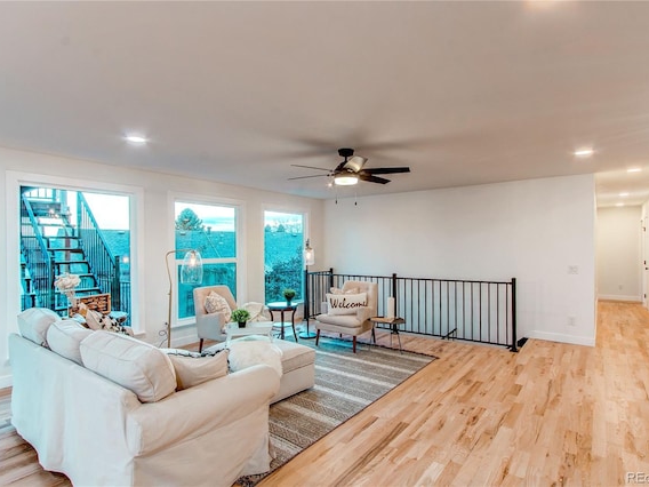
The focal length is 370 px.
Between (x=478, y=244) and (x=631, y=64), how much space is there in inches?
170

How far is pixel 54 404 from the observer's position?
93.8 inches

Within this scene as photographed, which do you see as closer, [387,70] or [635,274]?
[387,70]

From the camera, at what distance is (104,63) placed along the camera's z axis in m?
2.10

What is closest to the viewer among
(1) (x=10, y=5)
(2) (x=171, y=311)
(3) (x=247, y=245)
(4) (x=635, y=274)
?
(1) (x=10, y=5)

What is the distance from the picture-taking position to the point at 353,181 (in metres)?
3.72

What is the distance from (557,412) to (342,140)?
3127mm

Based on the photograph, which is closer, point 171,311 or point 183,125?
point 183,125

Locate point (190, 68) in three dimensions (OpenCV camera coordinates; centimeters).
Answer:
(-78, -102, 216)

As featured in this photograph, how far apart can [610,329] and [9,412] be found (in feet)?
27.0

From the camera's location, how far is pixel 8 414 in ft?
11.0

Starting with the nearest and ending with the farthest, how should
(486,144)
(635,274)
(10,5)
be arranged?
(10,5), (486,144), (635,274)

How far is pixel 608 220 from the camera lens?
9180 mm

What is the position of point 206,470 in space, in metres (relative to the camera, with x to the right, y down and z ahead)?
(-0.66, 1.28, 2.08)

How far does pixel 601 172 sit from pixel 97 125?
606 centimetres

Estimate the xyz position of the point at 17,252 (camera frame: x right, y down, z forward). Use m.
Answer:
(-3.27, 0.09, 3.99)

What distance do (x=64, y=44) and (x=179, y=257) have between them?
3925 mm

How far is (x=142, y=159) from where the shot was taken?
14.4 ft

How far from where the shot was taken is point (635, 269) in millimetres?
8801

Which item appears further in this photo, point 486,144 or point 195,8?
point 486,144

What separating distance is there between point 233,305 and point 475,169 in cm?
389

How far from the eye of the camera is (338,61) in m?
2.05

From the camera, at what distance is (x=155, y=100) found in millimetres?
2614
